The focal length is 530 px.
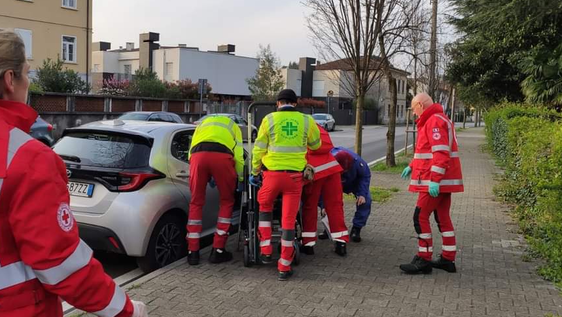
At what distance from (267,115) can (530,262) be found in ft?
11.4

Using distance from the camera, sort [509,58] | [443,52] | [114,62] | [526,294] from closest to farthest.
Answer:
[526,294]
[509,58]
[443,52]
[114,62]

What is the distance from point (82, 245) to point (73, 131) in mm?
4299

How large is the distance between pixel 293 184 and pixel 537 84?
14.3 metres

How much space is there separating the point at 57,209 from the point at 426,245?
4.57 metres

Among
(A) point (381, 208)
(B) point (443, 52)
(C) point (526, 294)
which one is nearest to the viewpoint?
(C) point (526, 294)

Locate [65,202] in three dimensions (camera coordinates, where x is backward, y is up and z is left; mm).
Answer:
(-1845, -150, 745)

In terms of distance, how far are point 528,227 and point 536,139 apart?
1.13m

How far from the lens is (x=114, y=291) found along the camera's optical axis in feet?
6.46

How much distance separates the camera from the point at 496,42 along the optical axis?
773 inches

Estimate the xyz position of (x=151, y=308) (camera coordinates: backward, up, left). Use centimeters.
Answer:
(-448, -125, 108)

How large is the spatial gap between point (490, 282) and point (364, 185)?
210cm

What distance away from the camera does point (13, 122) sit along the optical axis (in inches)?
71.8

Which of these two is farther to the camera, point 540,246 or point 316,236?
point 316,236

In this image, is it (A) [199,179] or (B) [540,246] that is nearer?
(B) [540,246]

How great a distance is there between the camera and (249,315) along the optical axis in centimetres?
439

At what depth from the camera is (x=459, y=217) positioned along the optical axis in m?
9.07

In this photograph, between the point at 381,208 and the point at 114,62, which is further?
the point at 114,62

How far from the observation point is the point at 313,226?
20.4ft

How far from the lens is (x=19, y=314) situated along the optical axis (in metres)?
1.79

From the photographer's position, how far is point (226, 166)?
18.6 feet

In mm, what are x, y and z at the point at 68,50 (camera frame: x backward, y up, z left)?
(-34504, 7025, 13883)

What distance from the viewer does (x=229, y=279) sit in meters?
5.31
